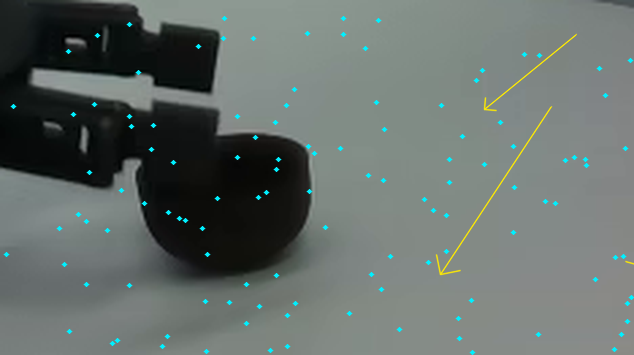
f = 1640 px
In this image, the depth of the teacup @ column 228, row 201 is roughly 464 millimeters.
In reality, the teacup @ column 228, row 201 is 48 millimeters wide.
